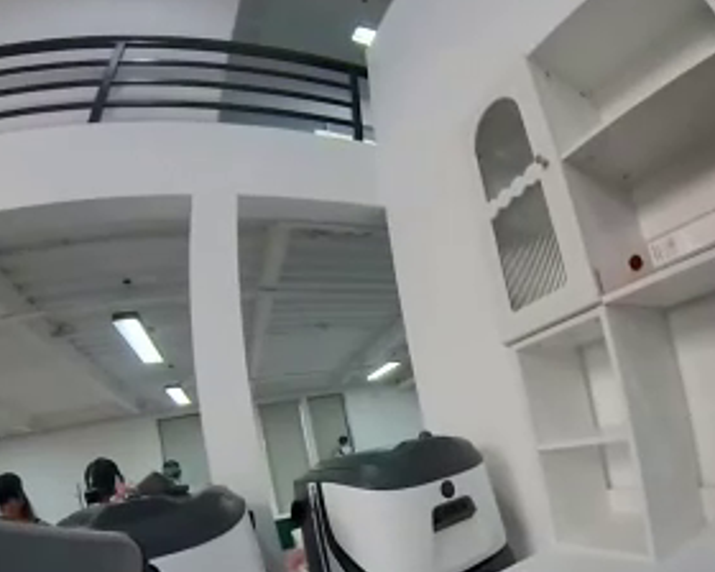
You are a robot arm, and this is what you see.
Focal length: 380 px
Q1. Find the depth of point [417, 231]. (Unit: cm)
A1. 194.9 centimetres

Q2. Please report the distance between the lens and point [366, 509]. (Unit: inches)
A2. 38.8 inches

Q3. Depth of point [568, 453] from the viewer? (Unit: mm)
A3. 776 millimetres

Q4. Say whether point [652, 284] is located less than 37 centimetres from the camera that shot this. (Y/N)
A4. N

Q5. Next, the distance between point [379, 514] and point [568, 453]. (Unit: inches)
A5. 21.9 inches

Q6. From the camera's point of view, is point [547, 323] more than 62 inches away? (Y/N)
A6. N

